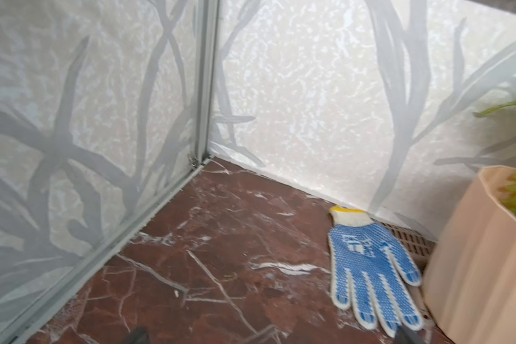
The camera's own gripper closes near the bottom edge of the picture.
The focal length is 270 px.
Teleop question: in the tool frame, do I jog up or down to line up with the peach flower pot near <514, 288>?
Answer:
down
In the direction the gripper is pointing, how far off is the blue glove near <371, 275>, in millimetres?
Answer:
250
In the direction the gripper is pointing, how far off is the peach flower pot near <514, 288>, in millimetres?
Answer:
142
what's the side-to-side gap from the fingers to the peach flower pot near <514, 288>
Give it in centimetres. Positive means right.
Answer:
+25.1
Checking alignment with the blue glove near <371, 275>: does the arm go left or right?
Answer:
right
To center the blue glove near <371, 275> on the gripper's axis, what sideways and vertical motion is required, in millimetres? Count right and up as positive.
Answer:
[+154, -215]
